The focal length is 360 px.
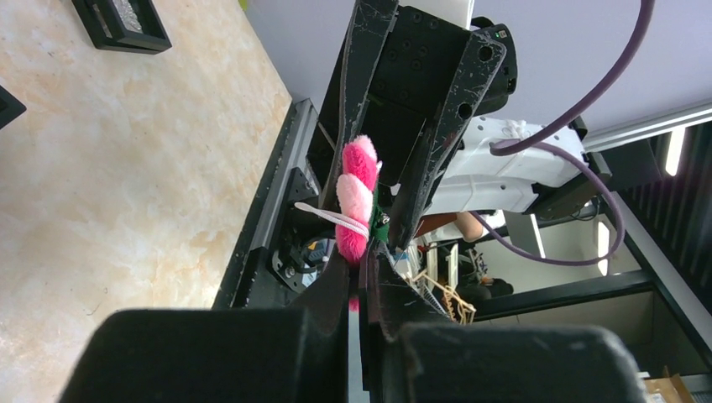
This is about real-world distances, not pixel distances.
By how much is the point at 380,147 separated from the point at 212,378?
0.197m

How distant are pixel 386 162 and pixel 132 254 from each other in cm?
20.5

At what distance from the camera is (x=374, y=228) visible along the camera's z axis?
145 millimetres

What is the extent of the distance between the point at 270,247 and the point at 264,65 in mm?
309

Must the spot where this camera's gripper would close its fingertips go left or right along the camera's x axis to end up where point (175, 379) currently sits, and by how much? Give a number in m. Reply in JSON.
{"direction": "left", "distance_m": 0.016}

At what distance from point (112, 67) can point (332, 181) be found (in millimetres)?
258

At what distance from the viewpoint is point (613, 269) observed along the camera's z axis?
400.1 centimetres

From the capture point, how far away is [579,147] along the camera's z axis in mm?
413

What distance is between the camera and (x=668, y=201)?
3484 mm

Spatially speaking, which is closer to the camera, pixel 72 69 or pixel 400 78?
pixel 400 78

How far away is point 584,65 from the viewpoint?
663 millimetres

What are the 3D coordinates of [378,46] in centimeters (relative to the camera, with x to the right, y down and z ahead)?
(0.9, -8.1, 19.0)

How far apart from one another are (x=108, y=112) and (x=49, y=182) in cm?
8.0

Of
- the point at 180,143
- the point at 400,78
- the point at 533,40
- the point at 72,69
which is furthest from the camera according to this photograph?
the point at 533,40

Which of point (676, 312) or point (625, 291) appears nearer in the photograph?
point (676, 312)

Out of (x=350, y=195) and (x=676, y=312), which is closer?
(x=350, y=195)

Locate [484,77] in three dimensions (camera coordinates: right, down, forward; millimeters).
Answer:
(65, -66, 193)

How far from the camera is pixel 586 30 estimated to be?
622mm

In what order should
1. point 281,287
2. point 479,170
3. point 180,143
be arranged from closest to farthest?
point 180,143
point 479,170
point 281,287

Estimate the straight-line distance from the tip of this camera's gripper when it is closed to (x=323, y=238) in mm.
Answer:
353

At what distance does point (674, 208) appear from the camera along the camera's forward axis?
3.426 metres

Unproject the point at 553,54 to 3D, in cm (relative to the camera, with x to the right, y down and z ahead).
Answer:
(34.8, -26.6, 65.3)

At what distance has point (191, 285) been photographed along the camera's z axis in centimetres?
31.9

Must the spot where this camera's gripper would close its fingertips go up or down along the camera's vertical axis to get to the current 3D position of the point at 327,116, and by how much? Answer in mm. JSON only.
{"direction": "up", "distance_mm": 69}

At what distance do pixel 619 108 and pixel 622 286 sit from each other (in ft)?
13.025

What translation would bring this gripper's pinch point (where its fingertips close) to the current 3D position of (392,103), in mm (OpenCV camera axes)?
(18, -77, 65)

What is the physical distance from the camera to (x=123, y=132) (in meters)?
0.293
